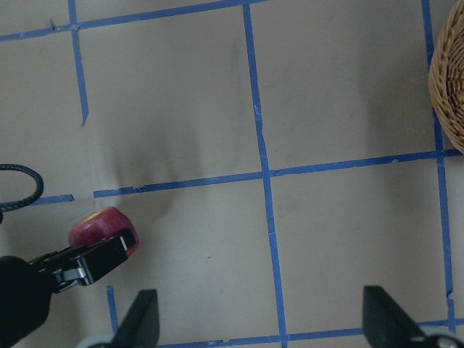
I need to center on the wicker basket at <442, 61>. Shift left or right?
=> right
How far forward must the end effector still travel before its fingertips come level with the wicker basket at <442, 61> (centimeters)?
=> 24.0 centimeters
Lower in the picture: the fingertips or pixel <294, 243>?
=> the fingertips
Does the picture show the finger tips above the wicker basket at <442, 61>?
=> no
